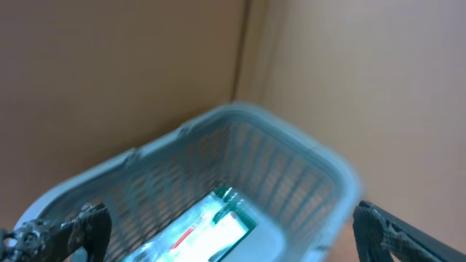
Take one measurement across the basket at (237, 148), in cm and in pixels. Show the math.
Physical size ≈ 42.4 cm
Edges: (64, 182), (358, 182)
Size in pixels = 358 - 64 = 294 px
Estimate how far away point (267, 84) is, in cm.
66.4
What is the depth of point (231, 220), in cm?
55.9
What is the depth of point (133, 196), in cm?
39.3
